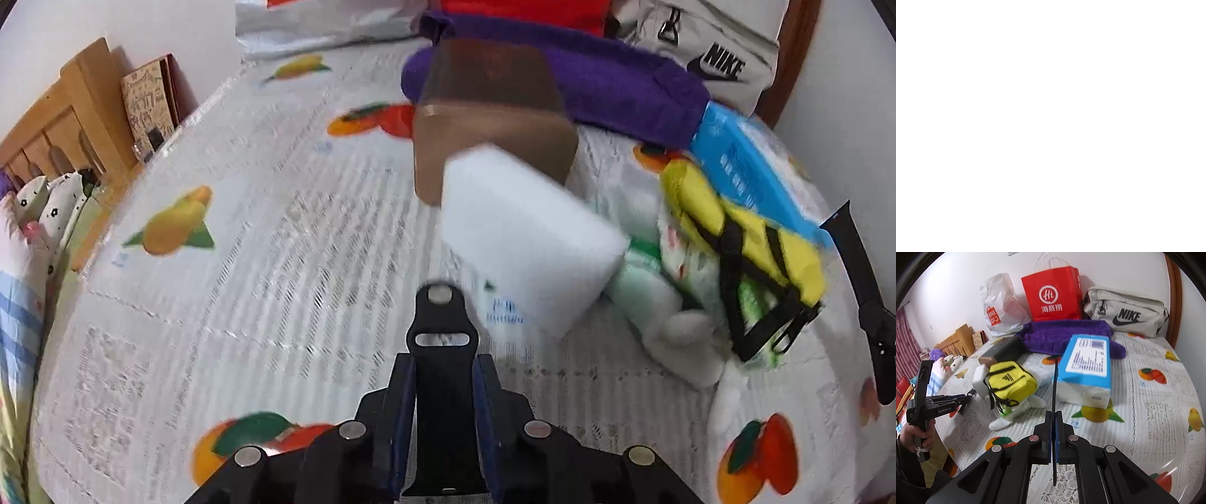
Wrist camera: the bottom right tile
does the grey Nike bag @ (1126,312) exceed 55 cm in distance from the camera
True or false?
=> False.
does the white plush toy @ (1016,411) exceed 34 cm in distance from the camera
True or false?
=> False.
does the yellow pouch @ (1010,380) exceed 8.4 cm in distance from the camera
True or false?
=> True.
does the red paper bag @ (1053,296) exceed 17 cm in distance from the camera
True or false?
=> True.
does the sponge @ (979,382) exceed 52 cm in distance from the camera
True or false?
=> False.
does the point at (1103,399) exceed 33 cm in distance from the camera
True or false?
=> False.
